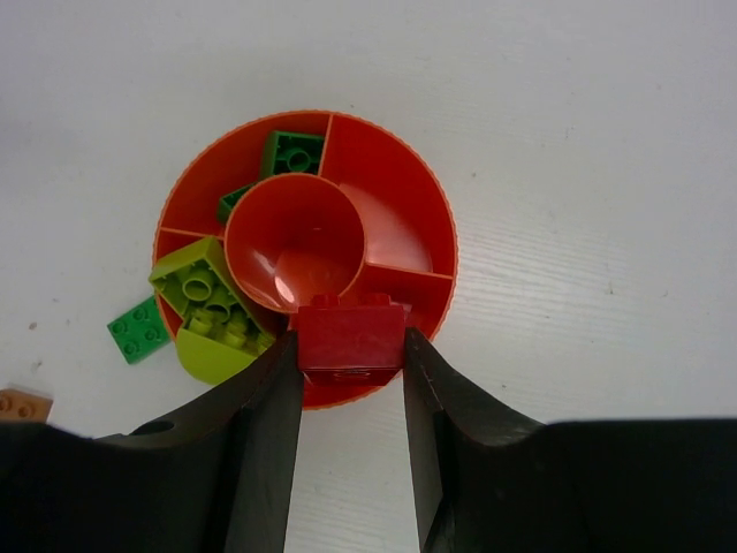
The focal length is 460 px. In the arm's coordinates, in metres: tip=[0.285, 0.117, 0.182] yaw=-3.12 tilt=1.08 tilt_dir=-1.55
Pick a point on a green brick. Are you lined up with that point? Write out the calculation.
Green brick: at (139, 333)
Spot straight below the gripper: (354, 338)
Gap right in the image ≈ -0.151 m
Gap up in the image ≈ 0.016 m
Image right, in the arm's axes = (cos(yaw), sin(yaw)) = (cos(-3.12), sin(-3.12)) = (-1.000, -0.022)
Image up, in the arm's axes = (-sin(yaw), cos(yaw)) = (0.022, -1.000)
Move = gap right × image right + gap up × image up = -0.151 × (-1.000, -0.022) + 0.016 × (0.022, -1.000) = (0.151, -0.013) m
New position = tip + move = (0.285, 0.117) + (0.151, -0.013) = (0.436, 0.104) m
Distance to move = √(0.151² + (-0.013)²) = 0.152 m
Lined up (within 0.02 m)? 0.152 ≥ 0.02, so no
